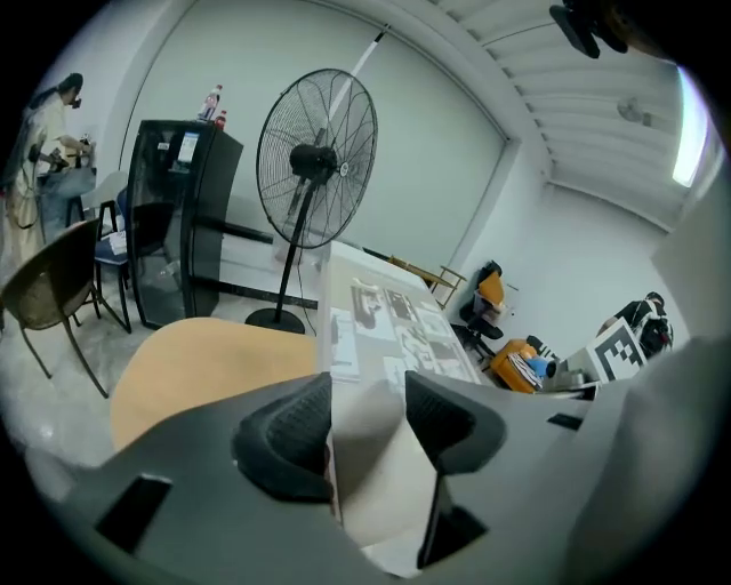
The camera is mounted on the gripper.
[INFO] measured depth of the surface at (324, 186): 73.8 centimeters
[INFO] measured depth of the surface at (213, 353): 35.2 centimeters
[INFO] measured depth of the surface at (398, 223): 148.2 centimeters
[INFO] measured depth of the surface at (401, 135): 108.9 centimeters
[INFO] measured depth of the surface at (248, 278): 111.0 centimeters
